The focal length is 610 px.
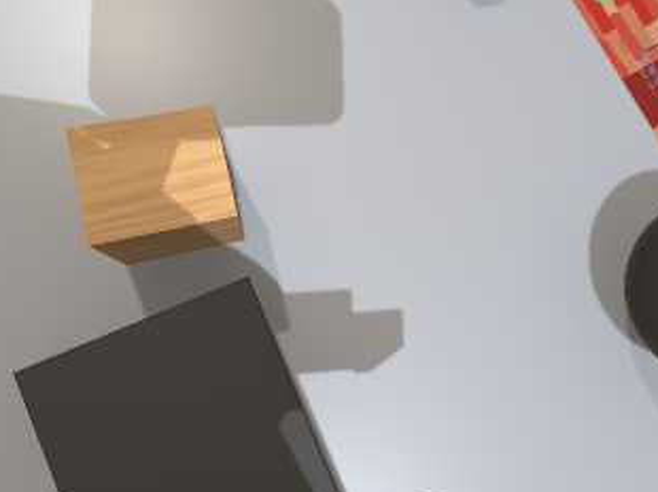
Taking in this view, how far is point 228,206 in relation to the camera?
0.567 feet

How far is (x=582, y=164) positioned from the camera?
23.0cm

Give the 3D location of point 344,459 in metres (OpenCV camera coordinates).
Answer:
(0.006, 0.071, 0.207)

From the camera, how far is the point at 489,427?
213 millimetres

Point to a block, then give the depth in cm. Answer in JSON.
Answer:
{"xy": [156, 185], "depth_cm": 17.2}

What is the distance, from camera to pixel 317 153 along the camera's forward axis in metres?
0.222

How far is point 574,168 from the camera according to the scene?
0.230m

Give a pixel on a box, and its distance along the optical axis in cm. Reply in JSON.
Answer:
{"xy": [189, 461], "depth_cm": 18.1}

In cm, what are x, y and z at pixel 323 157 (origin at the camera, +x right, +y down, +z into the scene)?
(-0.1, -3.2, 22.2)

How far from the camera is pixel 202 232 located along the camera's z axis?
185 millimetres

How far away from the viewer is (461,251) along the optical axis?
0.221m

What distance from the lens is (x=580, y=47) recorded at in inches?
9.37
